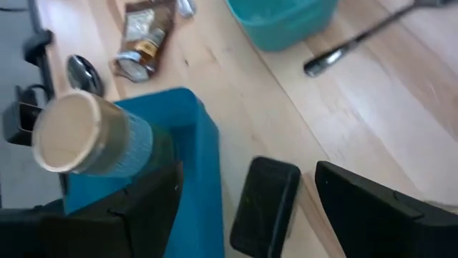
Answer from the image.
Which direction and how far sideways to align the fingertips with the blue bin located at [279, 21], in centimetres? right: 3.1 cm
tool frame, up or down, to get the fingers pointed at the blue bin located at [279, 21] up
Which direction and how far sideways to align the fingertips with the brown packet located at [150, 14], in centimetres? left: 11.8 cm
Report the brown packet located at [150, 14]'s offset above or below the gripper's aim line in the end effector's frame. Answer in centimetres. up: 9.2 cm
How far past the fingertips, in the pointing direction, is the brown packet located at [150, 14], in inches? 10.0 in
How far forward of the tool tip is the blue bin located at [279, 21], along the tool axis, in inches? 4.6 in
